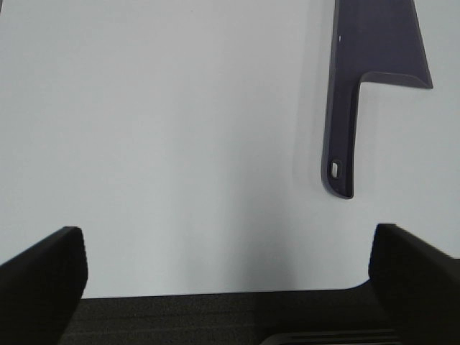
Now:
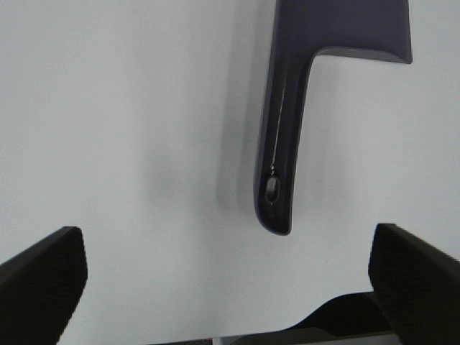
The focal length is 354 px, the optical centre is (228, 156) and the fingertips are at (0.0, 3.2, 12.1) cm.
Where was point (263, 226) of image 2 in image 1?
[329, 194]
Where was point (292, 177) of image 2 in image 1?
[352, 162]
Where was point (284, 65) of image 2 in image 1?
[339, 85]
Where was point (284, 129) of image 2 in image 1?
[343, 128]
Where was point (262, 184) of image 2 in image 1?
[329, 166]
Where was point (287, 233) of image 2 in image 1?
[350, 198]
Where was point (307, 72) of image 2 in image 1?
[357, 90]
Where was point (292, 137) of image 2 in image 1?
[349, 135]
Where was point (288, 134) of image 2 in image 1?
[346, 131]
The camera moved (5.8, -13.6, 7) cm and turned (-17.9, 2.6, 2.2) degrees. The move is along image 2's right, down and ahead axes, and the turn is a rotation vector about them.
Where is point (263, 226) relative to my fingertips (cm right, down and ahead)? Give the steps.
Match in image 1: (329, 194)
Lens distortion: small
With the camera's turn undone = (329, 194) rotated by (17.9, -2.6, -2.2) degrees = (313, 79)
Disparity in y = 79 - 226 = -147 px
Pixels from centre = 79 - 156 = -77 px
Depth = (focal length · move down - pixels from centre · move ahead) / disparity = (354 · (-13.6) - (-77) · 7) / (-147) = (-4814.4 - (-539)) / (-147) = -4275.4 / (-147) = 29.1 cm
Right of the camera = (x - centre x) · depth / focal length = (263 - 228) · 29.1 / 354 = 2.9 cm
Down from the camera = (y - centre y) · depth / focal length = (226 - 156) · 29.1 / 354 = 5.8 cm
Offset = (right, down, depth) - fingertips = (2.9, 5.8, 29.1) - (0.0, 3.2, 12.1) = (2.9, 2.6, 17.0) cm
Between the fingers? no
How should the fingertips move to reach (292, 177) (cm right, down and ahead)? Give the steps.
Match in image 1: (352, 162)
Lens distortion: small
With the camera's turn undone = (352, 162) rotated by (17.9, -2.6, -2.2) degrees = (337, 44)
Disparity in y = 44 - 177 = -133 px
Pixels from centre = 44 - 156 = -112 px
Depth = (focal length · move down - pixels from centre · move ahead) / disparity = (354 · (-13.6) - (-112) · 7) / (-133) = (-4814.4 - (-784)) / (-133) = -4030.4 / (-133) = 30.3 cm
Right of the camera = (x - centre x) · depth / focal length = (292 - 228) · 30.3 / 354 = 5.5 cm
Down from the camera = (y - centre y) · depth / focal length = (177 - 156) · 30.3 / 354 = 1.8 cm
Offset = (right, down, depth) - fingertips = (5.5, 1.8, 30.3) - (0.0, 3.2, 12.1) = (5.5, -1.4, 18.2) cm
Between the fingers? no
